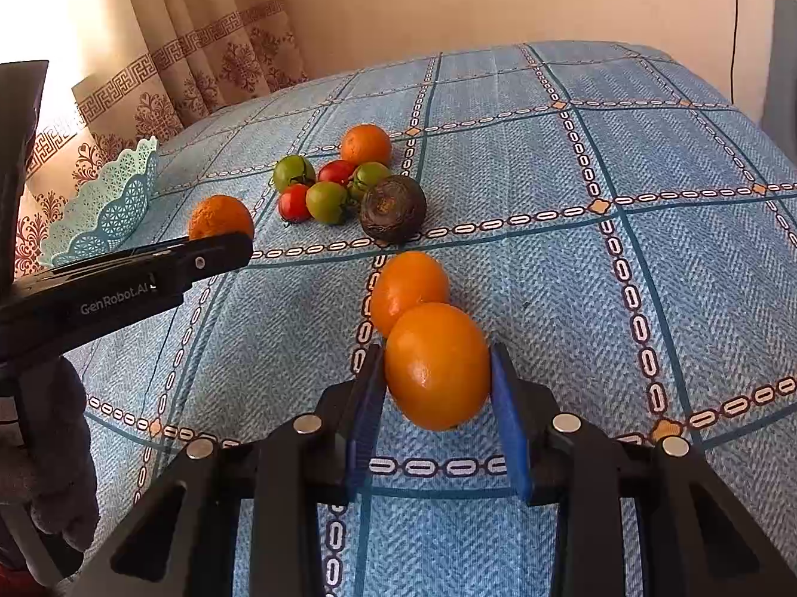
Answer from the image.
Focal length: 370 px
**Question:** In a depth map from this camera where larger values mean farther, would the dark brown round fruit at (395,204) have a larger value than the smooth orange fruit at (435,352)?
**Answer:** Yes.

**Question:** If a second camera were placed far out along the first camera's view direction, facing back at it, which object would it see as more distant, the dark brown round fruit at (395,204) or the smooth orange fruit at (435,352)?
**Answer:** The smooth orange fruit.

